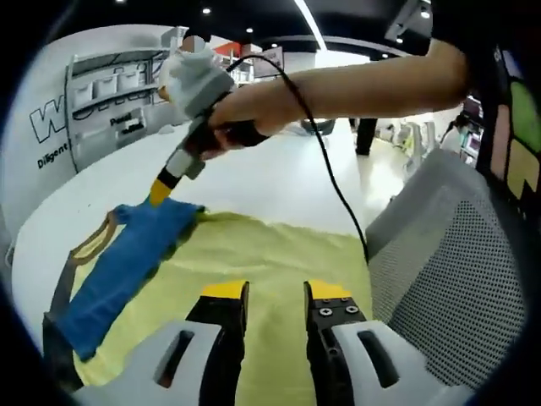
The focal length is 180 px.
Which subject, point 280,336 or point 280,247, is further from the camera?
point 280,247

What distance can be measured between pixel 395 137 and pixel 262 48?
15.438ft

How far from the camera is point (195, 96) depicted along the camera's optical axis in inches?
5.86

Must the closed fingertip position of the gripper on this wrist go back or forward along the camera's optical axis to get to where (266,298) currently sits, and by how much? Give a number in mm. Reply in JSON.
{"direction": "forward", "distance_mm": 40}

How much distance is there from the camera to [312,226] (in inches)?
10.19

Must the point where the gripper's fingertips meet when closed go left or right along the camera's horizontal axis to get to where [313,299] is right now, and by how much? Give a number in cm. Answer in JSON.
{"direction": "right", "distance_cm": 2.4}

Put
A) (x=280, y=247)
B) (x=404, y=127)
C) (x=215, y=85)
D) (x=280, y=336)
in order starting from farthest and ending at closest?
1. (x=404, y=127)
2. (x=280, y=247)
3. (x=215, y=85)
4. (x=280, y=336)

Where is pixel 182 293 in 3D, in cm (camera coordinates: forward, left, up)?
(15.6, 9.9, -9.8)

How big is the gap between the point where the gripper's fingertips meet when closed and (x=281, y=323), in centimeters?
6.5

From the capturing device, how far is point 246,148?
1.828ft

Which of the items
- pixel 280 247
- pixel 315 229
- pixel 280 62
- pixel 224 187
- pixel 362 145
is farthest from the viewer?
pixel 362 145

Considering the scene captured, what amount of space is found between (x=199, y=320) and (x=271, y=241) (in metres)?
0.17

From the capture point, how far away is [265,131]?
18.1cm

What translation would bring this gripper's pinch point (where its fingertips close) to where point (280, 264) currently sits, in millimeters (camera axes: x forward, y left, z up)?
(76, -9, -21)

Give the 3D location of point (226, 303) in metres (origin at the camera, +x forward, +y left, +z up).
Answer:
(0.081, 0.025, -0.053)

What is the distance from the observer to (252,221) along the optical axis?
262mm

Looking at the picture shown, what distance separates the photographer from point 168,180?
183mm

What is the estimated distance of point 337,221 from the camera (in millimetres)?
269

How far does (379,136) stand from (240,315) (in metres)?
5.57

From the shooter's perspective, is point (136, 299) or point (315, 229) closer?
point (136, 299)

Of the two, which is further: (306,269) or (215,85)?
(306,269)

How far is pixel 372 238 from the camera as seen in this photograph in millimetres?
241

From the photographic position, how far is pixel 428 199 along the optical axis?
0.541 feet

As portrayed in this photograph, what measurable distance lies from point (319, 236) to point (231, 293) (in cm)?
16.9

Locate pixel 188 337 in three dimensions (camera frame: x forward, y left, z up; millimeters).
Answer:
(51, 35, -54)

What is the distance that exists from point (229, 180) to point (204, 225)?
14.6cm

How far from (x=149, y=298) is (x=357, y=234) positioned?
0.944ft
